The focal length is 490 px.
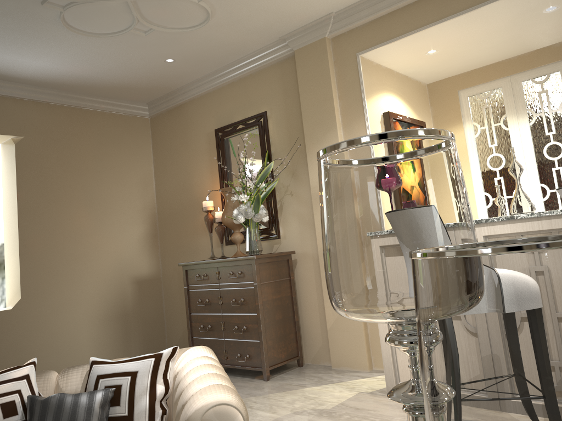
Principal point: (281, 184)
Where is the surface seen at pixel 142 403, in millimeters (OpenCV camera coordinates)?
(-365, 578, 1281)

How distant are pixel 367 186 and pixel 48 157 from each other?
3.88 m

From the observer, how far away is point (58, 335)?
12.6 ft

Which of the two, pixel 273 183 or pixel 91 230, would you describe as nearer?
pixel 273 183

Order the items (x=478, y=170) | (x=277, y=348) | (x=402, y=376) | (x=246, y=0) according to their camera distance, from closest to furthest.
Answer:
(x=402, y=376), (x=246, y=0), (x=277, y=348), (x=478, y=170)

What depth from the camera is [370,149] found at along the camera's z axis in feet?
2.42

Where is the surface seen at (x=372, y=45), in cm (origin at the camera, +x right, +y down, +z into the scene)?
(61, -92, 321)

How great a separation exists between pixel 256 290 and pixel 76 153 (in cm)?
212

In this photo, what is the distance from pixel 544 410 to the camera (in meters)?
0.45

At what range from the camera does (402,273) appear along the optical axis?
2.29 feet

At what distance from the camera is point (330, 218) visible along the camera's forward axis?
2.57 feet

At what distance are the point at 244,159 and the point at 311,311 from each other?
1.32 meters

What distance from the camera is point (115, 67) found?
3.81 metres

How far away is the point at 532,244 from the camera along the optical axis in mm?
474

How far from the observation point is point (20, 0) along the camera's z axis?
8.98ft

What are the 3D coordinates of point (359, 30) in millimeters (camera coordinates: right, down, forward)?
(531, -1039, 3275)

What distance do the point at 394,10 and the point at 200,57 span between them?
1.53 metres

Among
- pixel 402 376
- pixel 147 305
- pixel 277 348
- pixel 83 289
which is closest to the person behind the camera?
pixel 402 376

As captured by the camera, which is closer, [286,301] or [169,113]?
[286,301]

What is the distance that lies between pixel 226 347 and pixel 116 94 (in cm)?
247

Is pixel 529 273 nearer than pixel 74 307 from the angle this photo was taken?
Yes

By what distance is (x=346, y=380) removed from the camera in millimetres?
2956

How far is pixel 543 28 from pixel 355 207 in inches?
122
